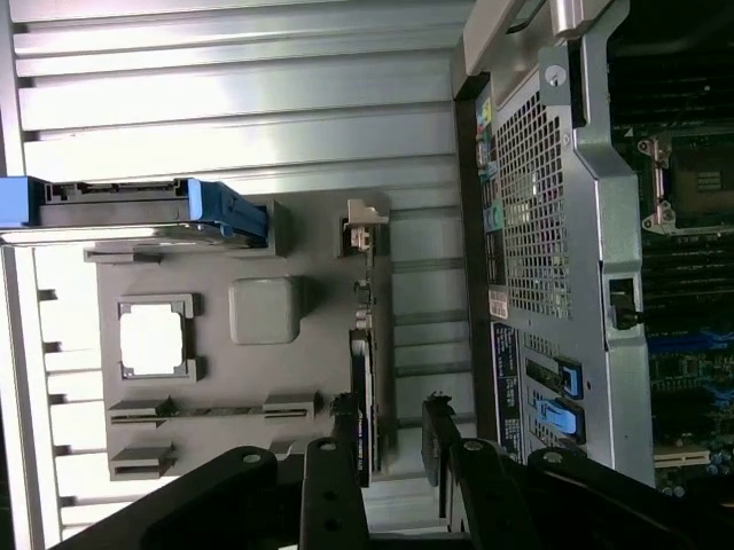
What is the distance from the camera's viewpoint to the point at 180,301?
1.050 feet

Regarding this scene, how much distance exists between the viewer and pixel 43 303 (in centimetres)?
34.5

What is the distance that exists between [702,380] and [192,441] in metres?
0.380

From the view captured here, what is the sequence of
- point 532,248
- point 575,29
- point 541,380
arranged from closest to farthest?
point 575,29 → point 532,248 → point 541,380

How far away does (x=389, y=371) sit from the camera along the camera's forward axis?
1.112 feet

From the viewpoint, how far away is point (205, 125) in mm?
339

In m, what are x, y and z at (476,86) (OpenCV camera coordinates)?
(0.074, -0.130, 0.300)

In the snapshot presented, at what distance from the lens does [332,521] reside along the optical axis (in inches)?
3.01

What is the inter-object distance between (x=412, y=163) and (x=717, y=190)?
0.726 feet

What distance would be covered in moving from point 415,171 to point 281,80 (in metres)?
0.122

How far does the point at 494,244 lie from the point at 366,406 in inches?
5.39

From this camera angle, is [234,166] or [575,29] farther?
[234,166]

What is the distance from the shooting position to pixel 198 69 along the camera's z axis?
0.339m

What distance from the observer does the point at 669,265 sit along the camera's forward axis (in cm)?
32.3

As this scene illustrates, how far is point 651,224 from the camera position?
324 mm

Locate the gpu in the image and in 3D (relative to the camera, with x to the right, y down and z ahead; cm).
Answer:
[365,344], at (0.0, 3.7, 26.3)

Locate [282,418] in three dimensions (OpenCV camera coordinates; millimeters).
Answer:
(-58, 96, 312)

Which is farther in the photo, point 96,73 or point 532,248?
point 96,73
